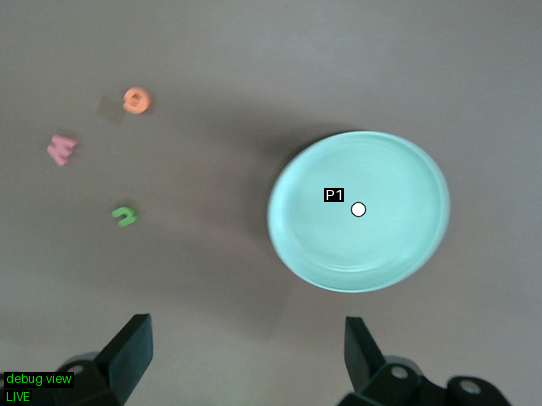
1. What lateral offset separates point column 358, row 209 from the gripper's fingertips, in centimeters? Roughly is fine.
11 right
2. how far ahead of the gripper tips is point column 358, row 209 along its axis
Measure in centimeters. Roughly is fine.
23
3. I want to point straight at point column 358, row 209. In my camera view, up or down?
up
